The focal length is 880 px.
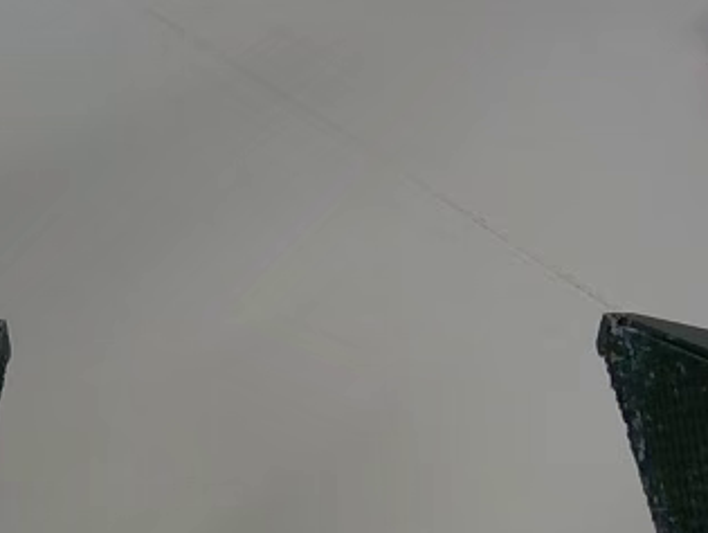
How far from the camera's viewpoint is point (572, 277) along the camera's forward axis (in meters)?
0.21

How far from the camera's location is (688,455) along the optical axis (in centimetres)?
8.9

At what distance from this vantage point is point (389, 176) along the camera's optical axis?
0.773 feet

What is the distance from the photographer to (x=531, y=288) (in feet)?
0.68

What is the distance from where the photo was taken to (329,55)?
287 millimetres

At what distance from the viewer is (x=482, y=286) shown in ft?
0.68

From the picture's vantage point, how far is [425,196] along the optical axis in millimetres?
230

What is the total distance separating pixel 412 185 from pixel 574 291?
50 millimetres

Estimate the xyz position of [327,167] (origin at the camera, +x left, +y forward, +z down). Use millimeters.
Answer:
(8, 235, -26)

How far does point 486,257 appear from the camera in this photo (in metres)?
0.21

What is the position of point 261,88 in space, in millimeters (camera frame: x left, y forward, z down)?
(28, 266, -54)

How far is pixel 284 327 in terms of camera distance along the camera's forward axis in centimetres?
18.4

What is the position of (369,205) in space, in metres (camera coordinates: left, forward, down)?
(-0.003, 0.224, -0.015)
